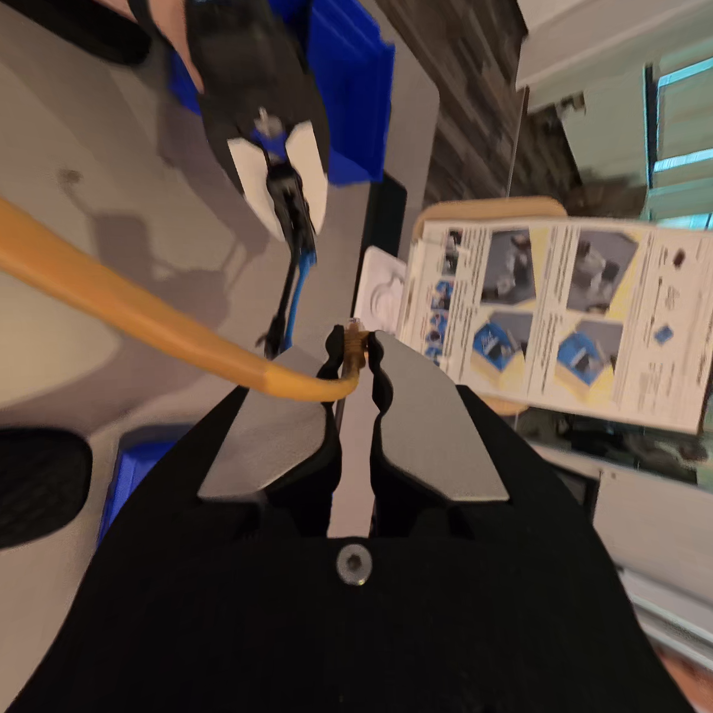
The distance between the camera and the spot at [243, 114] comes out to 22.7 cm.
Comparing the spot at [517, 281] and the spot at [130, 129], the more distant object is the spot at [517, 281].
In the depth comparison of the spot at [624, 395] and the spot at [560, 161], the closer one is the spot at [624, 395].
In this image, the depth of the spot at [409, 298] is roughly 53.0 cm.
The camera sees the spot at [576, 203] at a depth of 415.2 cm.
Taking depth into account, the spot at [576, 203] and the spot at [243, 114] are 538.6 cm apart.
